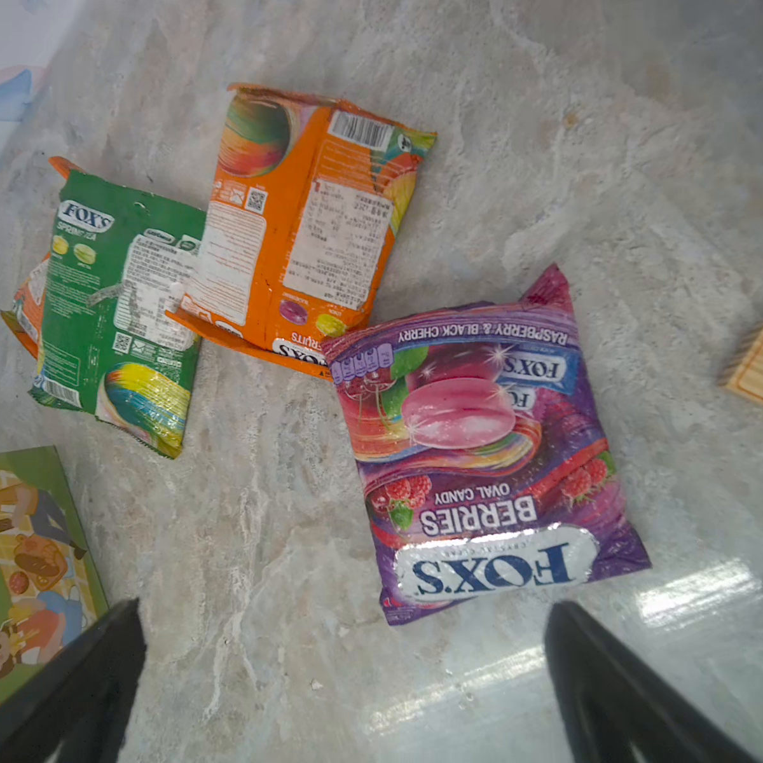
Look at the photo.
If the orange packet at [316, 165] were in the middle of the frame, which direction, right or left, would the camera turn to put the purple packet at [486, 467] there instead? right
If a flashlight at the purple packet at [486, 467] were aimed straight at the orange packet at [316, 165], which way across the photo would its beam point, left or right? left
